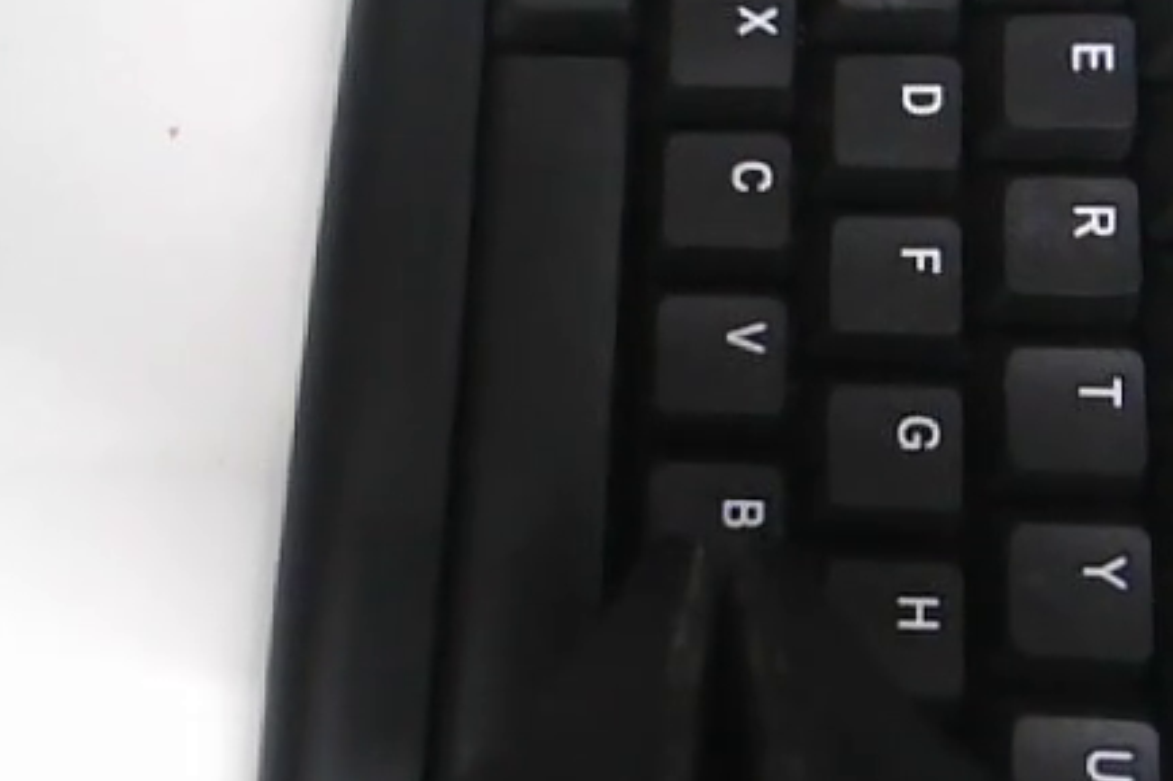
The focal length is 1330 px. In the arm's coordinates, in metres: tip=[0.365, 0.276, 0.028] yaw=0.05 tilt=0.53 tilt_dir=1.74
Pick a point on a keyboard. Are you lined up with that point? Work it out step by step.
Keyboard: pixel (985, 171)
Spot straight below the gripper: (727, 686)
Offset right in the picture ≈ 0.029 m
Offset up in the picture ≈ 0.057 m
Picture right, in the arm's axes = (cos(yaw), sin(yaw)) = (cos(0.05), sin(0.05)) = (0.999, 0.050)
Picture up, in the arm's axes = (-sin(yaw), cos(yaw)) = (-0.050, 0.999)
Move = offset right × picture right + offset up × picture up = 0.029 × (0.999, 0.050) + 0.057 × (-0.050, 0.999) = (0.026, 0.058) m
Goal = tip + move = (0.365, 0.276) + (0.026, 0.058) = (0.391, 0.334) m
Distance to move = √(0.026² + 0.058²) = 0.064 m
Lined up (within 0.02 m)? 0.064 ≥ 0.02, so no
